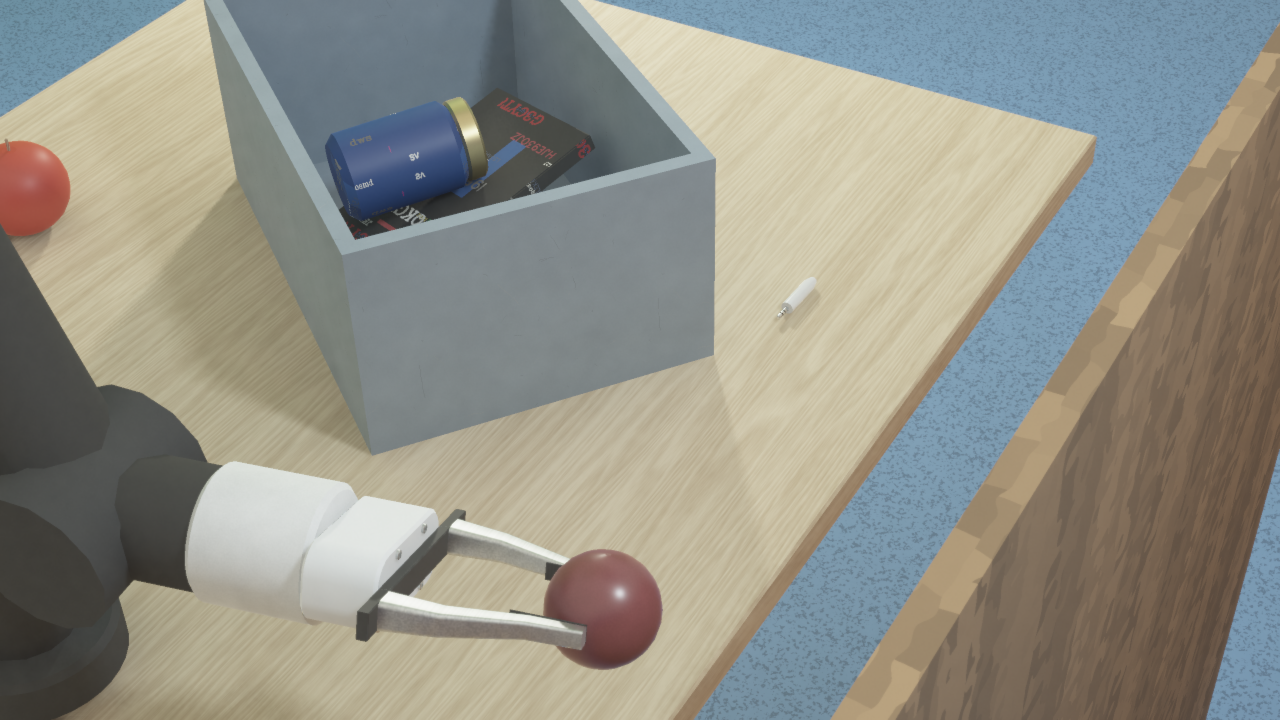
Q1. closer one? the spot at 782,77 / the ball at pixel 606,607
A1. The ball at pixel 606,607.

Q2. How far back from the lens is the plug at pixel 797,296, in m? No need to be exact.
A2. 1.4 m.

Q3. camera to the jar at pixel 406,157 distance pls
In m, please. No need to be exact.
A3. 1.3 m.

Q4. In this picture, how far from the camera is the spot at 43,696, in m? No need to be exact.
A4. 1.1 m.

